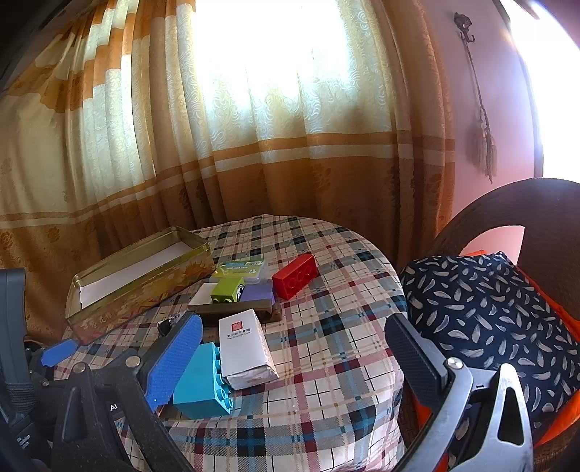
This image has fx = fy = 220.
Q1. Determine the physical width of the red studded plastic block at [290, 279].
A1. Just about 3.5 cm.

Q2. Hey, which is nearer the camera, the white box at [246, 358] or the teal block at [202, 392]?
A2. I'd say the teal block.

